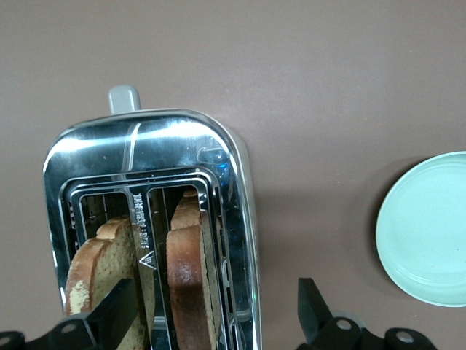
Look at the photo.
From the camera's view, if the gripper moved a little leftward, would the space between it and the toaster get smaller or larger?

smaller

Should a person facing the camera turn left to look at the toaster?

no

